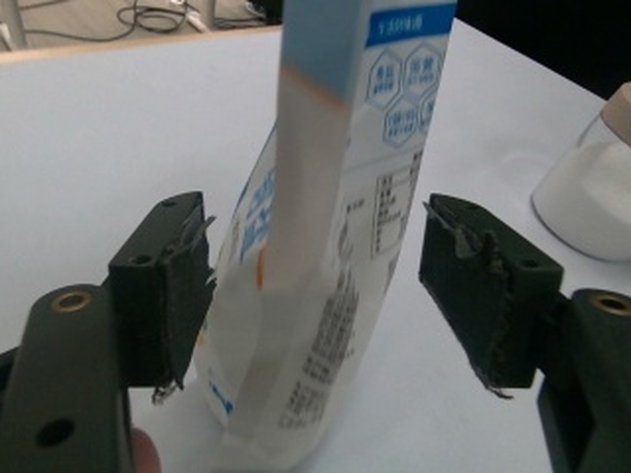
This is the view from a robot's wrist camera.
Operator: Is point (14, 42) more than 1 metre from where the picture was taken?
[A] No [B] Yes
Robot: B
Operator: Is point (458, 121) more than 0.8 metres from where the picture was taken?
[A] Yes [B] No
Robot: B
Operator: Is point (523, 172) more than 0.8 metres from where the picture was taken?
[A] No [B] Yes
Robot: A
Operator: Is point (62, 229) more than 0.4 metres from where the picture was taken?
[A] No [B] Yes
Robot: A
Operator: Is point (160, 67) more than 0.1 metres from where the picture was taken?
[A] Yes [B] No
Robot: A
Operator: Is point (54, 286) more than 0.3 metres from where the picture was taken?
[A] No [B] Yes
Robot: A
